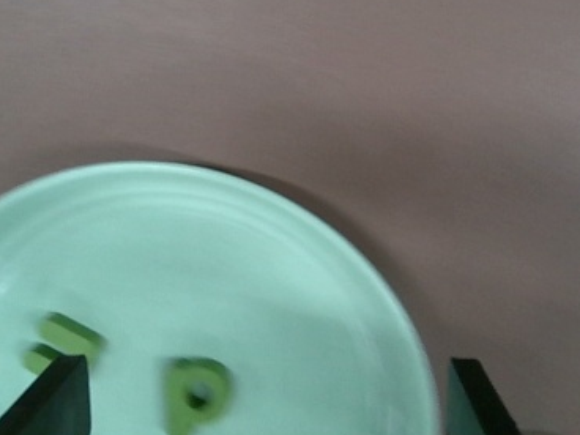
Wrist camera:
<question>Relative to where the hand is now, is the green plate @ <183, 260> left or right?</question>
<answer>That's left.</answer>
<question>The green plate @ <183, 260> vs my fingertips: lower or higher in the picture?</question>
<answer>In the picture, the green plate @ <183, 260> appears higher than the fingertips.</answer>
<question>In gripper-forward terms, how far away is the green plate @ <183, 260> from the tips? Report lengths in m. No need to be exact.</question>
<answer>Looks like 0.07 m.</answer>
